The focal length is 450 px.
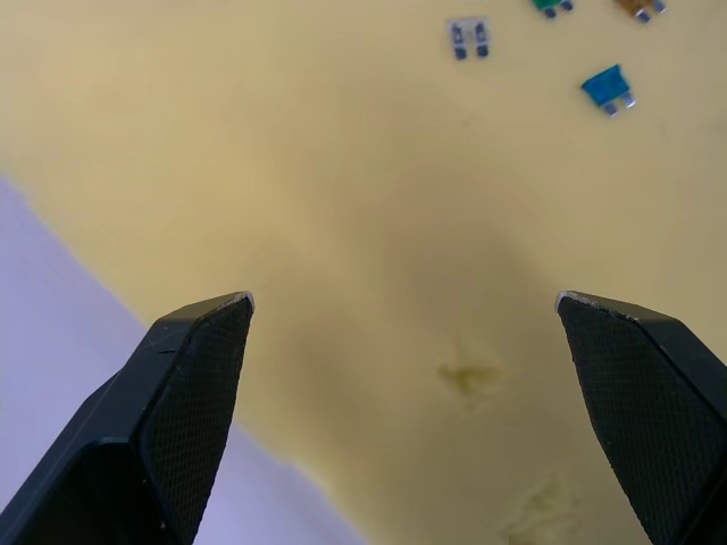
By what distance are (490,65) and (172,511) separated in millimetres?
181

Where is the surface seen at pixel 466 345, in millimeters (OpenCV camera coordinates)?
(30, 22, 128)

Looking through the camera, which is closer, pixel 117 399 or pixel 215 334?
pixel 117 399

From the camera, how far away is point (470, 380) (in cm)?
12.3

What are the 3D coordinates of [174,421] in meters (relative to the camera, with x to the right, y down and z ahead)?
(-0.027, 0.022, 0.063)

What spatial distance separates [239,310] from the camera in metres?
0.095

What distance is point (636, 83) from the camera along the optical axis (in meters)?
0.180

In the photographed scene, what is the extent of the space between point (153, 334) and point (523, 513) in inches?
3.77

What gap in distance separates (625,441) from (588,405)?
0.015 metres

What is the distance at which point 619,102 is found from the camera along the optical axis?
6.92 inches

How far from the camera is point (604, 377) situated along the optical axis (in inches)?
3.30

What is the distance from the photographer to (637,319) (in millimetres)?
74

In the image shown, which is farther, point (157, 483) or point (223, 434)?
point (223, 434)

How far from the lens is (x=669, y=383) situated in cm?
6.5

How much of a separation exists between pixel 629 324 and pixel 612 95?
0.138 metres

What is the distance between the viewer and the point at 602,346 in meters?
0.085

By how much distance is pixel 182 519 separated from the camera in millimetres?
66

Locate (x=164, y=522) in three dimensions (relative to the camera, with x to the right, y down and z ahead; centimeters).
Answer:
(-2.8, 3.6, 6.2)
